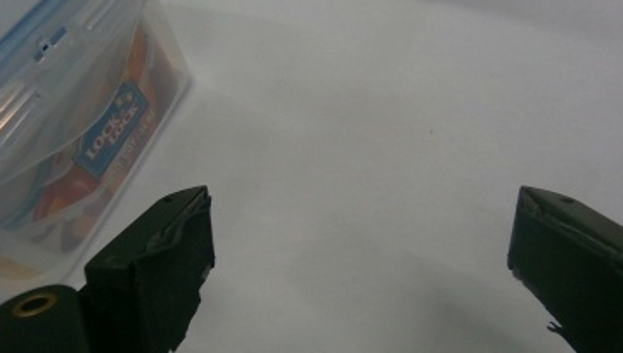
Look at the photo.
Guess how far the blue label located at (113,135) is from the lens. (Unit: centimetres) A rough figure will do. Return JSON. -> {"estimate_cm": 15}
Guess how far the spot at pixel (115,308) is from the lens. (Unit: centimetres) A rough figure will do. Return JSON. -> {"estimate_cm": 6}
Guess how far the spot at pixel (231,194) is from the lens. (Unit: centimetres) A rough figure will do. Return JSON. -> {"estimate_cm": 16}
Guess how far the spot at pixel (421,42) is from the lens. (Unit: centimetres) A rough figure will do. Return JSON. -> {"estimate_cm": 19}
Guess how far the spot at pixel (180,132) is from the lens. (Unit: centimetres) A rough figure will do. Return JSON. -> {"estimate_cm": 17}
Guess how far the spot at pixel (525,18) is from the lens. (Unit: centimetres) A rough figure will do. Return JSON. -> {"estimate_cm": 20}
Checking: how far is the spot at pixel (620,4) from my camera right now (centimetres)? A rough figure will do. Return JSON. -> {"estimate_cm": 20}
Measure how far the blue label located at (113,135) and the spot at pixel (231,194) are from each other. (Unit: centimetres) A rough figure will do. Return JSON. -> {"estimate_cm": 5}
